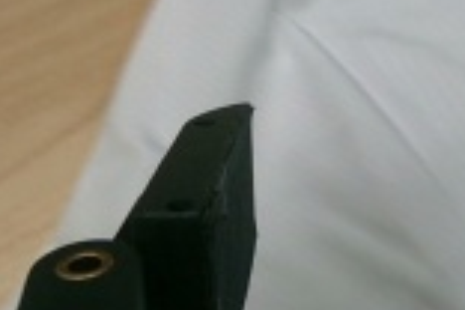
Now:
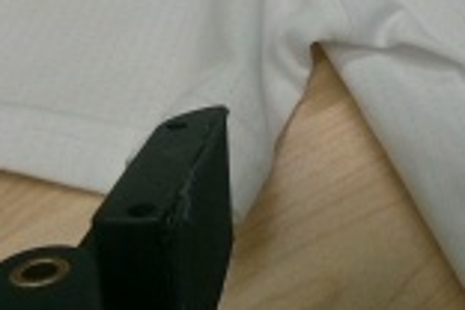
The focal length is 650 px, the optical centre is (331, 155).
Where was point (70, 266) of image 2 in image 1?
on the gripper
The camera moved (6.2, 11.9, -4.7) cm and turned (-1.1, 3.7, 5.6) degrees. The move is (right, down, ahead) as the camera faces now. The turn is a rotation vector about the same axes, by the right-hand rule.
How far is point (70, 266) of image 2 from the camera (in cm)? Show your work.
In image 1: it moves with the camera, so can't triangulate
Depth: about 7.2 cm
